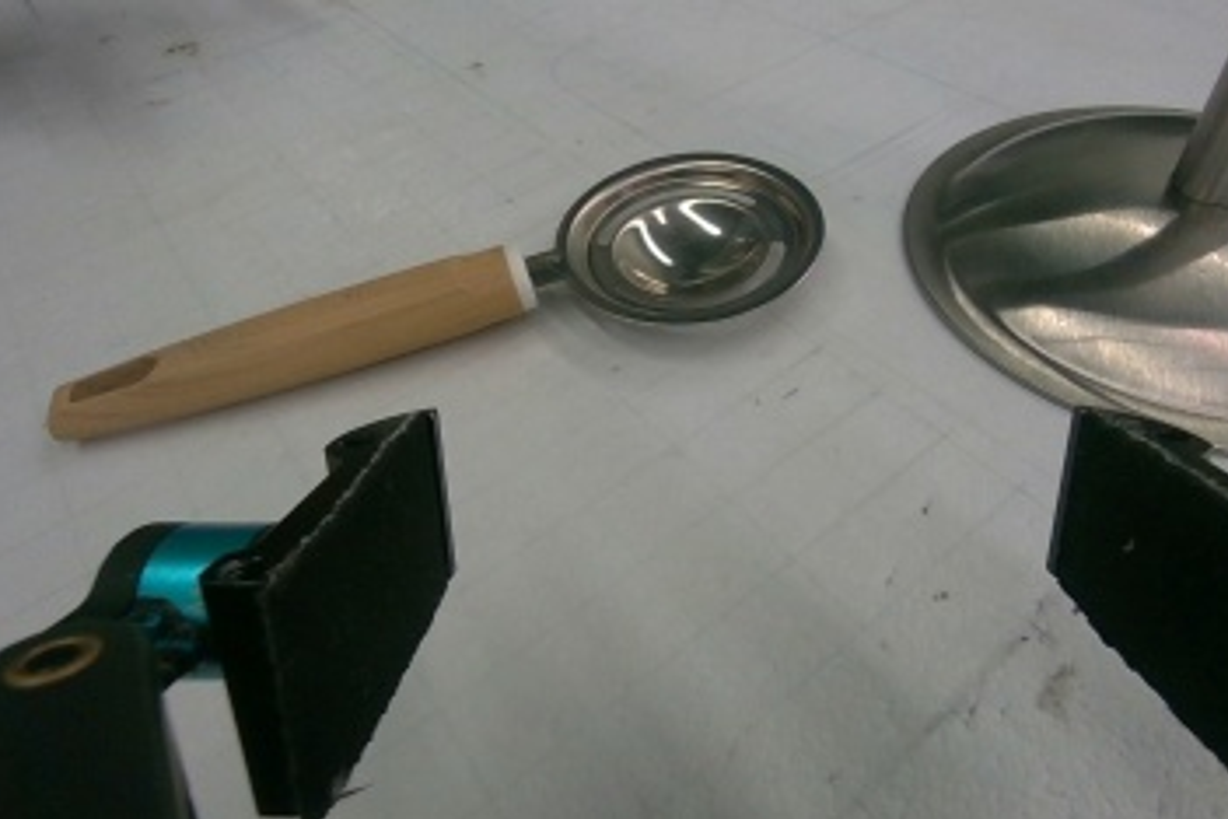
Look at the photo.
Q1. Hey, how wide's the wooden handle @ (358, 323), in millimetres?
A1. Probably around 19 millimetres.

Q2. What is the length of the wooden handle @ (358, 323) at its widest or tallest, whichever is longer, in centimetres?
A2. Somewhere around 12.2 centimetres.

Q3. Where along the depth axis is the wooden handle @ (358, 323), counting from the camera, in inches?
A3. Close to 7.5 inches.

